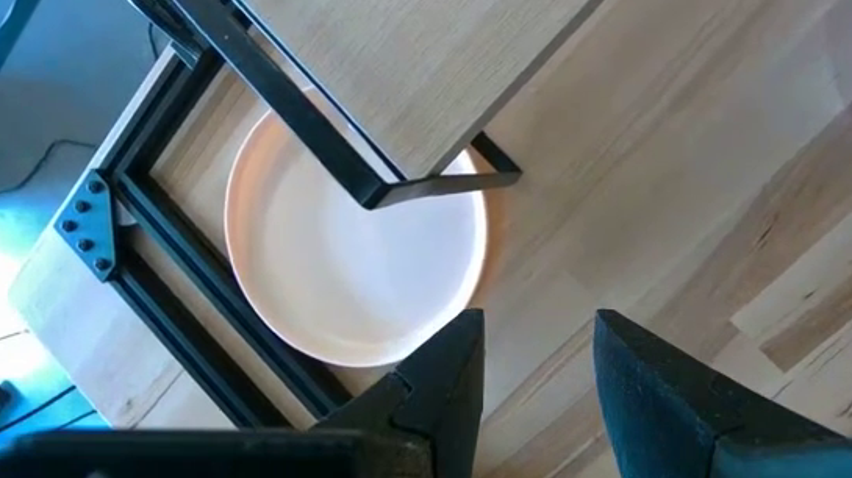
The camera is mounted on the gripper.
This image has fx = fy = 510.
### What direction, left or right, puts the gripper in line with the peach plate located at (347, 241)?
Left

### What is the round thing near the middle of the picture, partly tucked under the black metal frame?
a pale pink plate

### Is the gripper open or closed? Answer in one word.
Open

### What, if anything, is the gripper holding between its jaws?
nothing

